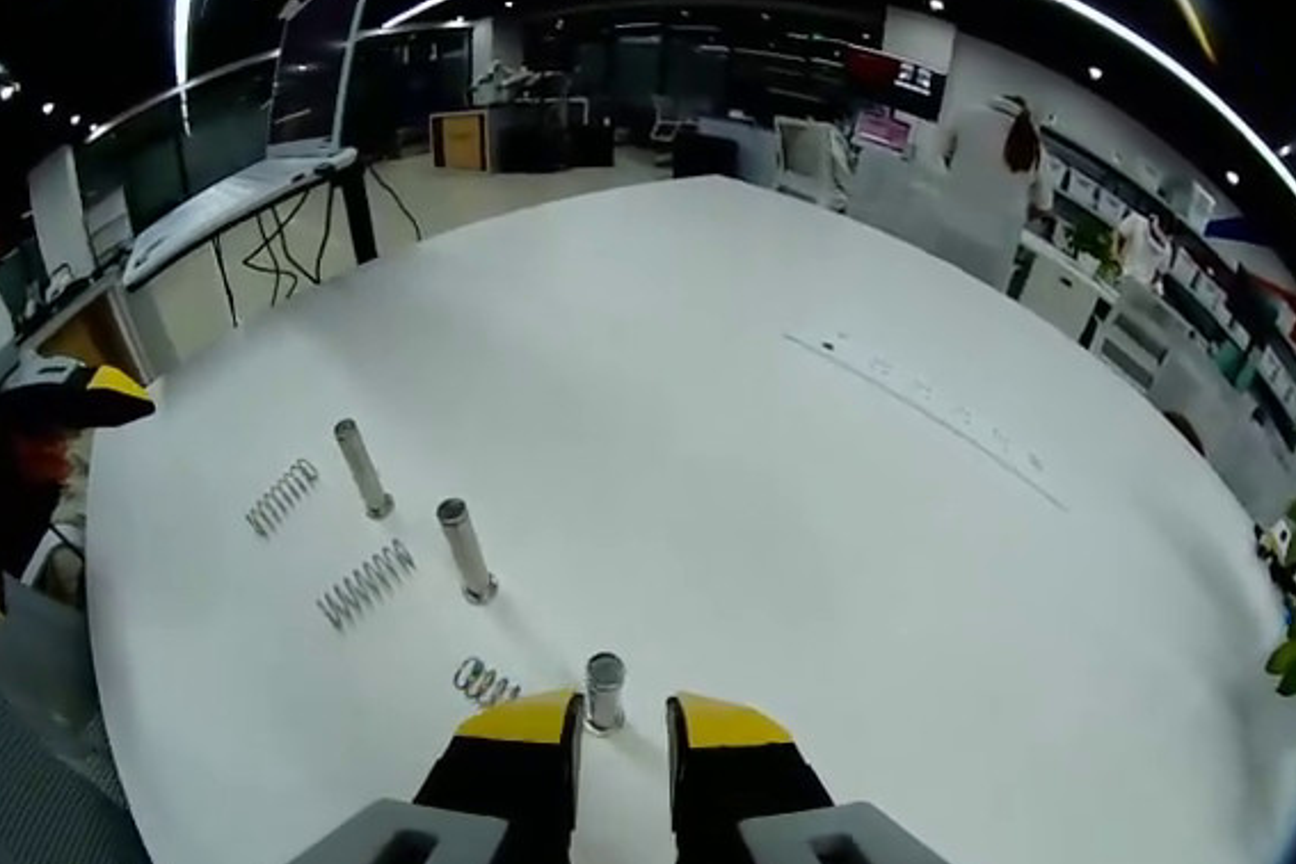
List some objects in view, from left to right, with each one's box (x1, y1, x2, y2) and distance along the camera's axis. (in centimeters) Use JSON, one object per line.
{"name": "metal spring", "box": [245, 459, 320, 537], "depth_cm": 25.6}
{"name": "metal spring", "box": [318, 539, 416, 631], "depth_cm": 21.6}
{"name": "metal pin", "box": [334, 418, 393, 519], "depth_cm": 23.6}
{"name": "metal pin", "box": [437, 498, 498, 603], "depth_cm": 20.5}
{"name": "metal spring", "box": [453, 656, 521, 709], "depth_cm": 18.6}
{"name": "metal pin", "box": [585, 654, 626, 736], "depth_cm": 13.6}
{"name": "white chair", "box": [649, 94, 697, 144], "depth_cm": 379.3}
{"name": "white chair", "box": [775, 117, 853, 213], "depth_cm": 185.6}
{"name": "white chair", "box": [848, 144, 917, 238], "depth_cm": 87.5}

